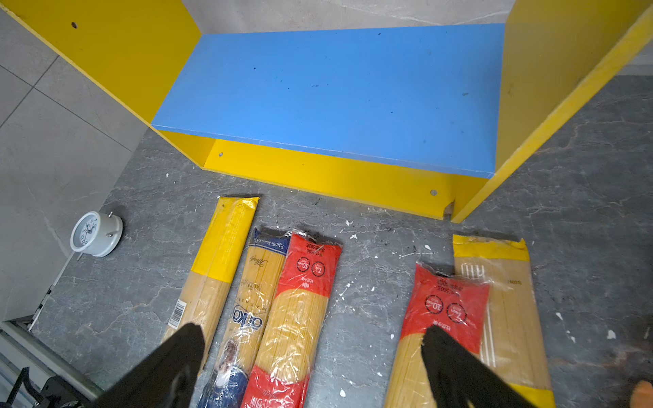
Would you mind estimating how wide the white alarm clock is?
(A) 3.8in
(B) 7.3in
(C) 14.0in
A
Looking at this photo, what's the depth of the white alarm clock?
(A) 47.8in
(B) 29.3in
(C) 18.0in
C
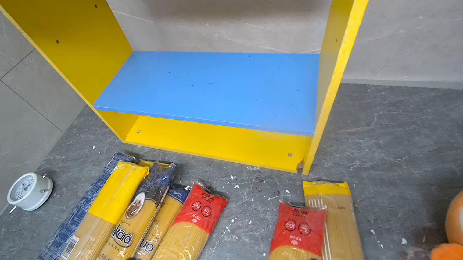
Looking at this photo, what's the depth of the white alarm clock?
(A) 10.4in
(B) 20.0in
B
